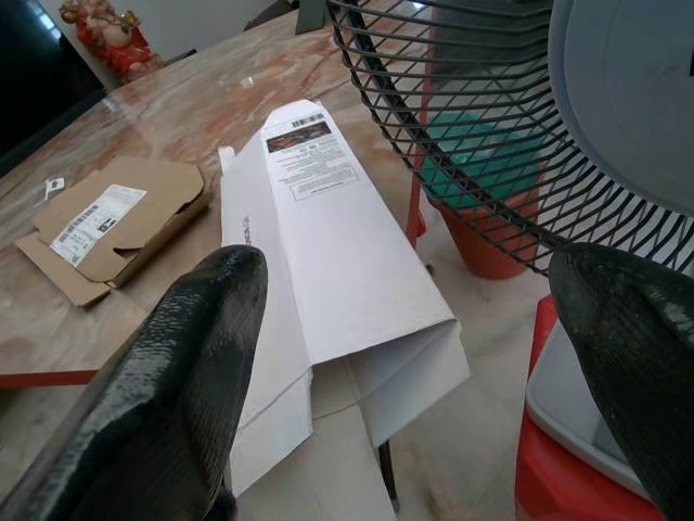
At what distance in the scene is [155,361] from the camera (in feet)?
0.191

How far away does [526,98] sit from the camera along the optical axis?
0.175 metres

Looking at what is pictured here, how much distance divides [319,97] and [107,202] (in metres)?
0.238

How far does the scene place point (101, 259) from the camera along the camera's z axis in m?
0.358

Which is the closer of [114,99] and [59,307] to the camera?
[59,307]

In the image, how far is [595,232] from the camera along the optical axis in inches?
7.75

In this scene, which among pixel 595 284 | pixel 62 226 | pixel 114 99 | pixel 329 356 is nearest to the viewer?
pixel 595 284

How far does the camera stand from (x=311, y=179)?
289 mm

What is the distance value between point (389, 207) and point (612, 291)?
20.4cm

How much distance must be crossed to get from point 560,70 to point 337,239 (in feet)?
0.487

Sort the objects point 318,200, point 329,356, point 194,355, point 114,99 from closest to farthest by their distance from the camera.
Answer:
point 194,355 → point 329,356 → point 318,200 → point 114,99

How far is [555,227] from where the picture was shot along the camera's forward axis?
0.205m

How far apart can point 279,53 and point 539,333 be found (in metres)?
0.530

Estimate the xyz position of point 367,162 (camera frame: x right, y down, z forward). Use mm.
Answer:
(16, -70, 320)

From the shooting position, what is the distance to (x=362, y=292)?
199mm

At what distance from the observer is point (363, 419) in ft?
0.642

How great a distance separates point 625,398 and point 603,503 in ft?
1.263

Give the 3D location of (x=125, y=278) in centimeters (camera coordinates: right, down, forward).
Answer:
(-16.9, 1.5, 33.9)

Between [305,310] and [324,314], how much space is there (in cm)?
1.0

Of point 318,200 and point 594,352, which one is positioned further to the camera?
point 318,200

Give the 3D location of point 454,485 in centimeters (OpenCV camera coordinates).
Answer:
(21.0, 43.0, 83.1)

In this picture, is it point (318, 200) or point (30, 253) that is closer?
point (318, 200)

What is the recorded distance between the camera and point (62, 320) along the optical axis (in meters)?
0.332
